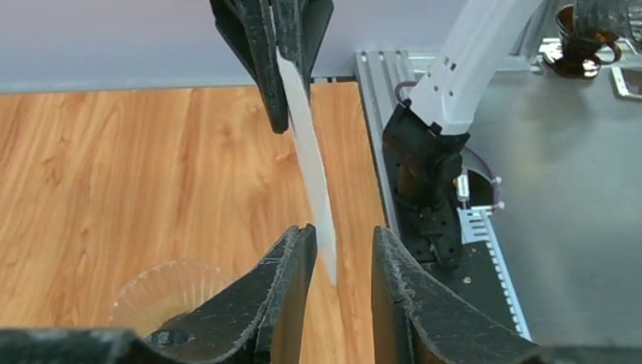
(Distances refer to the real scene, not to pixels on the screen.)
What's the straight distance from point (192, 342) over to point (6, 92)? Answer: 924 millimetres
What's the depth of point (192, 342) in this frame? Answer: 72 millimetres
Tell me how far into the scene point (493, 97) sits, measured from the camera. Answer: 819 millimetres
